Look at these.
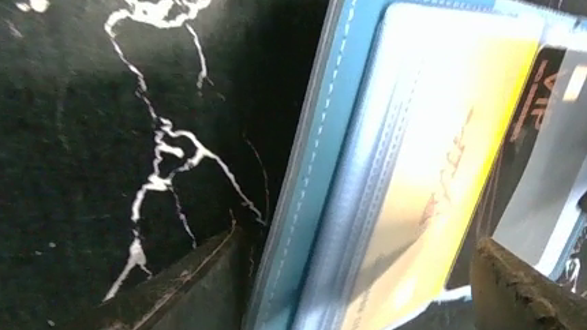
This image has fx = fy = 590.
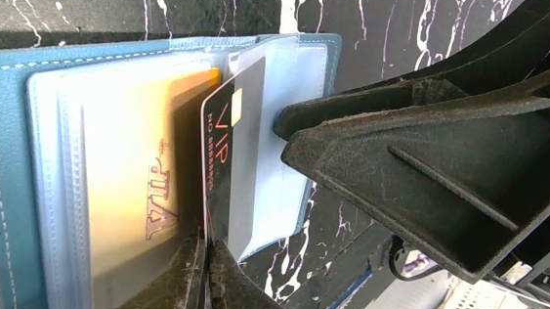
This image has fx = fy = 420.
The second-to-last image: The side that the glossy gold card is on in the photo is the right.
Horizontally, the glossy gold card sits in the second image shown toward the left.
